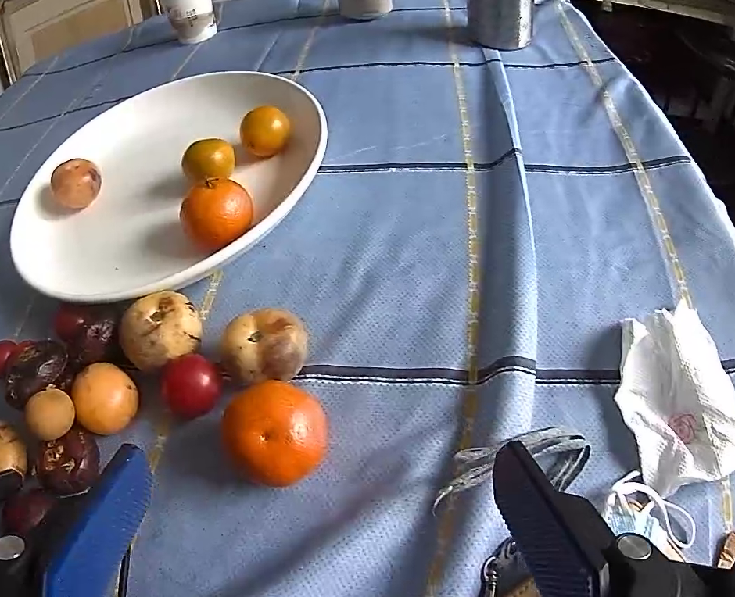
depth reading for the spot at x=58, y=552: 64 mm.
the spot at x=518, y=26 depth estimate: 422 mm.
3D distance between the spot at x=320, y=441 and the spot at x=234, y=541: 66 mm.
